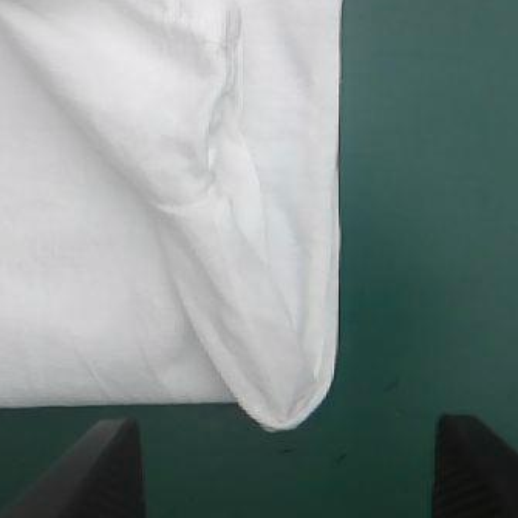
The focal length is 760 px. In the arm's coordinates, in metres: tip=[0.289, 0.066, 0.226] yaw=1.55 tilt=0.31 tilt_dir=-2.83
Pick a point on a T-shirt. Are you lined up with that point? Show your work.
T-shirt: at (272, 379)
Where the gripper would land: (314, 338)
Error right in the picture ≈ -0.014 m
Error up in the picture ≈ -0.014 m
Picture right, in the arm's axes = (cos(yaw), sin(yaw)) = (cos(1.55), sin(1.55)) = (0.021, 1.000)
Picture up, in the arm's axes = (-sin(yaw), cos(yaw)) = (-1.000, 0.021)
Move = error right × picture right + error up × picture up = -0.014 × (0.021, 1.000) + (-0.014) × (-1.000, 0.021) = (0.014, -0.014) m
Goal = tip + move = (0.289, 0.066) + (0.014, -0.014) = (0.303, 0.052) m
Length of the move = √(0.014² + (-0.014)²) = 0.01980 m
Lined up (within 0.02 m)? 0.01980 < 0.02, so yes
